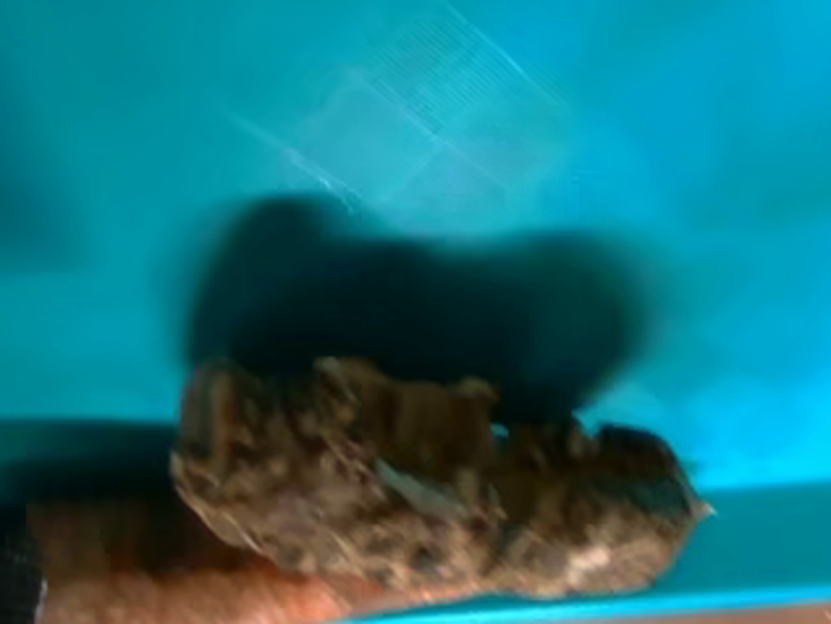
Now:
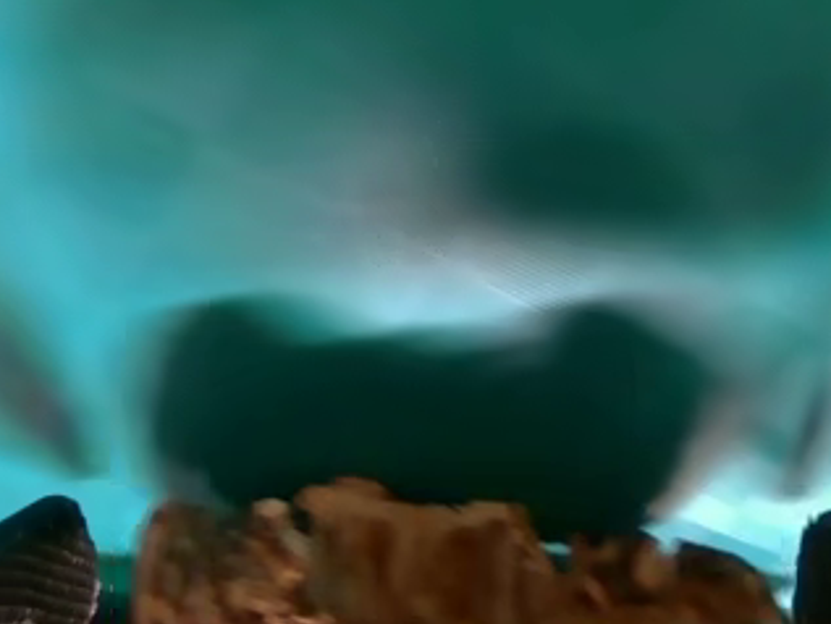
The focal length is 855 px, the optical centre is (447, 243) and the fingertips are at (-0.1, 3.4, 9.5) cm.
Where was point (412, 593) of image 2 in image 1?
[417, 441]
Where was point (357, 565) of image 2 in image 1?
[372, 418]
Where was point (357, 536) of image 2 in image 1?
[373, 397]
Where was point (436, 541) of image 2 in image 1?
[434, 404]
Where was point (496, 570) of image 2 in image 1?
[479, 430]
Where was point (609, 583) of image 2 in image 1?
[549, 452]
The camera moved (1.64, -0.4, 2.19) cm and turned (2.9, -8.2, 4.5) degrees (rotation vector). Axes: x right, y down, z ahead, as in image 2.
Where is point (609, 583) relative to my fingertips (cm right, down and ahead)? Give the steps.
In image 1: (549, 452)
Lens distortion: small
Without the rotation = (549, 452) rotated by (-2.9, 8.2, -4.5) degrees = (697, 491)
Parallax in y = 491 - 583 = -92 px
Pixels from centre = 491 - 243 = 248 px
Depth = (focal length * move down - pixels from centre * move ahead) / parallax = (855 * (-0.4) - 248 * 2.19) / (-92) = (-342 - 543.12) / (-92) = -885.12 / (-92) = 9.6 cm
Right of the camera = (x - centre x) * depth / focal length = (609 - 447) * 9.6 / 855 = 1.8 cm
Down from the camera = (y - centre y) * depth / focal length = (583 - 243) * 9.6 / 855 = 3.8 cm
Offset = (right, down, depth) - fingertips = (1.8, 3.8, 9.6) - (-0.1, 3.4, 9.5) = (1.9, 0.4, 0.1) cm
Between the fingers? yes
